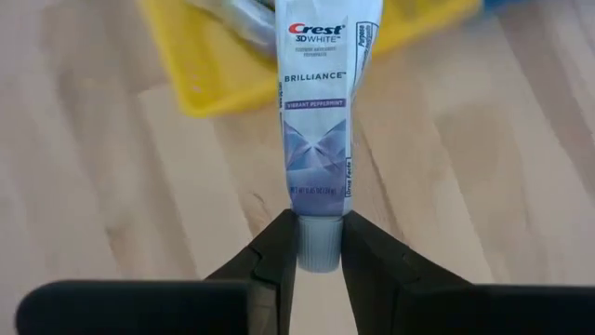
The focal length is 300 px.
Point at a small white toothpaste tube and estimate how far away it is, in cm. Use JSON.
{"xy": [327, 28], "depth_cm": 8.3}
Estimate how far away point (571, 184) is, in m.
0.197
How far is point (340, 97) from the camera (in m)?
0.085
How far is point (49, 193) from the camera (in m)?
0.203
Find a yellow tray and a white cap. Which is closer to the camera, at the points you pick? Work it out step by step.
Yellow tray: at (224, 78), depth ≈ 20.0 cm
White cap: at (321, 228), depth ≈ 9.3 cm
Depths: 9.3 < 20.0
Closer: white cap
